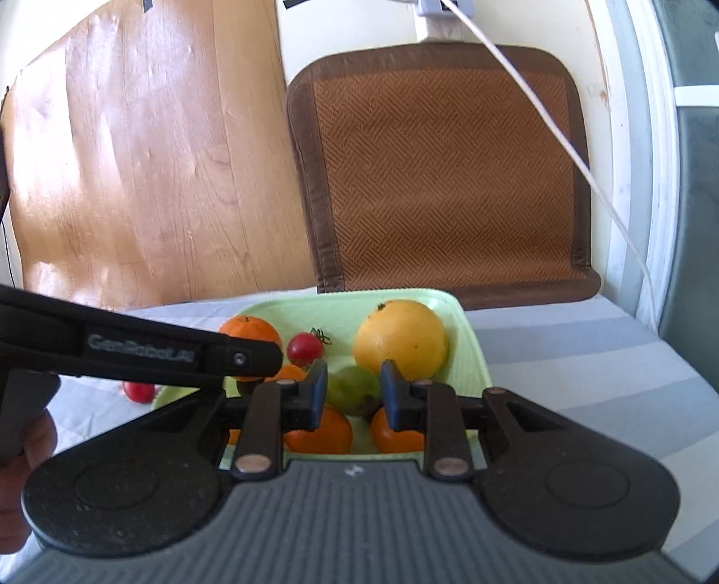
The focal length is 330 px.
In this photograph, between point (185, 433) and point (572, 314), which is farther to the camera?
point (572, 314)

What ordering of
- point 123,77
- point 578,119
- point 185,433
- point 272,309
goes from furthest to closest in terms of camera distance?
point 123,77, point 578,119, point 272,309, point 185,433

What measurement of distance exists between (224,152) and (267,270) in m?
0.174

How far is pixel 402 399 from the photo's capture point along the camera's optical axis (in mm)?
96

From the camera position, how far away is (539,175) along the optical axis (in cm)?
35.4

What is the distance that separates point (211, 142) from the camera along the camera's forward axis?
0.393 m

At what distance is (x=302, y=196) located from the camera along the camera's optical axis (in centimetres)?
39.8

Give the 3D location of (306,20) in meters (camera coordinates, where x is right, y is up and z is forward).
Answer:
(-0.055, 0.340, 0.324)

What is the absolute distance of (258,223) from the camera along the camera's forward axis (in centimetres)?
42.9

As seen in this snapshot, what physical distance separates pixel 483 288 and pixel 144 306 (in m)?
0.524

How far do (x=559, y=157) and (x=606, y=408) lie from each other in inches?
12.56

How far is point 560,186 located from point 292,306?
14.15 inches

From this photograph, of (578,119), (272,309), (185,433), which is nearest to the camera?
(185,433)

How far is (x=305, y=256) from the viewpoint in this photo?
44.0cm

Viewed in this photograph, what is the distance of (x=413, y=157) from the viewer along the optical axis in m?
0.365

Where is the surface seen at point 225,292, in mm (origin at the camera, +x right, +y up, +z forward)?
(-186, -8, 476)

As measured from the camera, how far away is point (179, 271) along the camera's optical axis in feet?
1.546

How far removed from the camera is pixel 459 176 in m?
0.367

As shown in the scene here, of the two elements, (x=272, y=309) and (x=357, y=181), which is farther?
(x=357, y=181)

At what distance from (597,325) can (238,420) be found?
0.322 m

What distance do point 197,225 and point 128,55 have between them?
1.052ft

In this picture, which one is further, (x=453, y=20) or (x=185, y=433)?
(x=453, y=20)

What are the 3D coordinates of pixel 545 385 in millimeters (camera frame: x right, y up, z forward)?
(138, -69, 200)
